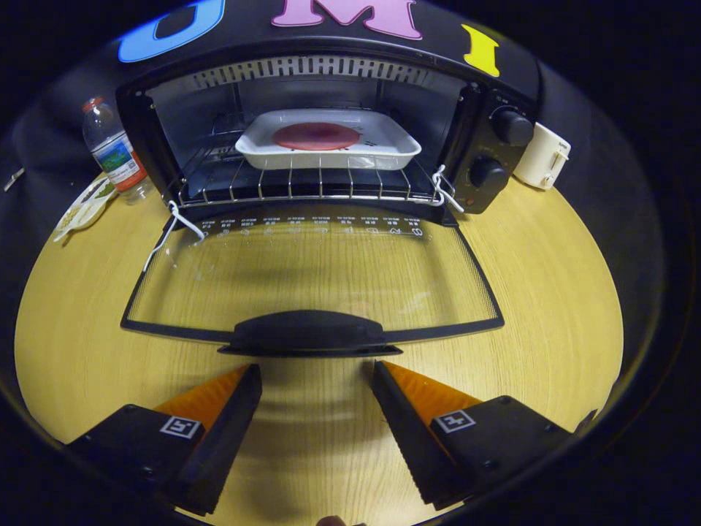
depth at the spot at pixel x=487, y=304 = 7.7 inches.
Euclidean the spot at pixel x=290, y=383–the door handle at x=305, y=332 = 1.8 inches.
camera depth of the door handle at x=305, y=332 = 6.5 inches.
